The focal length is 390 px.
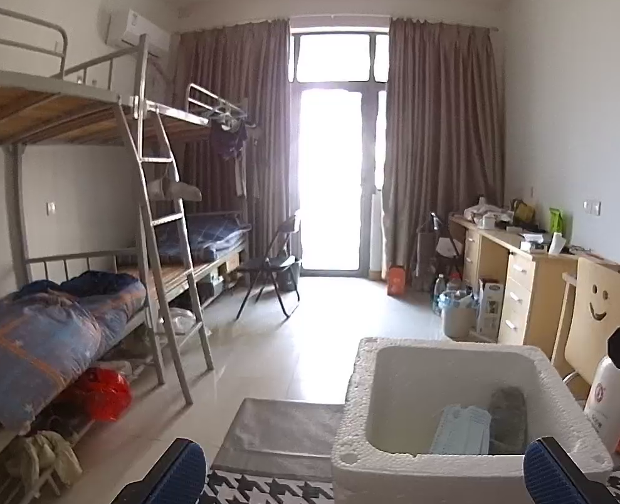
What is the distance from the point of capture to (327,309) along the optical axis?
304.2 cm

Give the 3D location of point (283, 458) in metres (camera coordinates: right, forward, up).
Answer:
(-0.036, 0.395, -0.232)

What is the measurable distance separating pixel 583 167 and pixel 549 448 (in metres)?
2.583

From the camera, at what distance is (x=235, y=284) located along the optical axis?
3.539 meters

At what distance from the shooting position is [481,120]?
11.111ft

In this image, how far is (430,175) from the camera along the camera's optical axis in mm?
3561

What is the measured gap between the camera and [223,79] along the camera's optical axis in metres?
3.611

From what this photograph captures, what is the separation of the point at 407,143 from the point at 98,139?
2692 mm

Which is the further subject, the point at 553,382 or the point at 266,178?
the point at 266,178

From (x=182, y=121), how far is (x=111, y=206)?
1.160 m

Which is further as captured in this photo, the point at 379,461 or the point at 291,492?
the point at 291,492

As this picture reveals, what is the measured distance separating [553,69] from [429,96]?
4.333ft

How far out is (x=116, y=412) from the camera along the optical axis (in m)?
1.477

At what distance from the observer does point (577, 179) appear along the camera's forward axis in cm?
206.4

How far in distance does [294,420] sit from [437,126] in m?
3.562

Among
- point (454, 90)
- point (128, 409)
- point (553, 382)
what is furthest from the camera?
point (454, 90)

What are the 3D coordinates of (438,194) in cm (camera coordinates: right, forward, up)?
(121.1, 356.5, 58.9)

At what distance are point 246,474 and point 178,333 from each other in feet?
5.492

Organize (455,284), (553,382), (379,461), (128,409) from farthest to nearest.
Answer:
(455,284), (128,409), (553,382), (379,461)

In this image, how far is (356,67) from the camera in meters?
3.633

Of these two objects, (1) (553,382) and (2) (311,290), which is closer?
(1) (553,382)

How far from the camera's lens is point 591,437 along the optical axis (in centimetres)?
17.3

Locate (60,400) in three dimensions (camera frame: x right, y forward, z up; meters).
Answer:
(-1.166, 1.399, -0.590)
